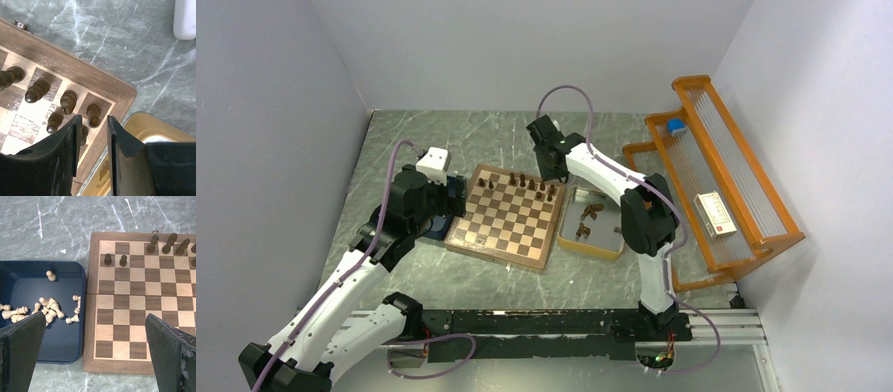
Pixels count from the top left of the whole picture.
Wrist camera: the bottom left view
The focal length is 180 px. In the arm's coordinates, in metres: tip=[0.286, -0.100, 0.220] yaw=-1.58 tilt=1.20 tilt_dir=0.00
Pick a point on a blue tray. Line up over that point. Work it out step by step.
Blue tray: at (18, 277)
Going straight down, the gripper lands at: (100, 335)
Gap right in the image: about -0.182 m
Gap up in the image: about 0.124 m
Image right, in the arm's axes = (cos(yaw), sin(yaw)) = (cos(-1.58), sin(-1.58)) = (-0.009, -1.000)
Image up, in the arm's axes = (-sin(yaw), cos(yaw)) = (1.000, -0.009)
Move = gap right * image right + gap up * image up = -0.182 * (-0.009, -1.000) + 0.124 * (1.000, -0.009) = (0.126, 0.181) m
Goal = tip + move = (0.286, -0.100) + (0.126, 0.181) = (0.412, 0.081) m
Length of the move = sqrt(0.126^2 + 0.181^2) = 0.221 m
Lined up before moving (within 0.02 m)? 0.221 >= 0.02, so no
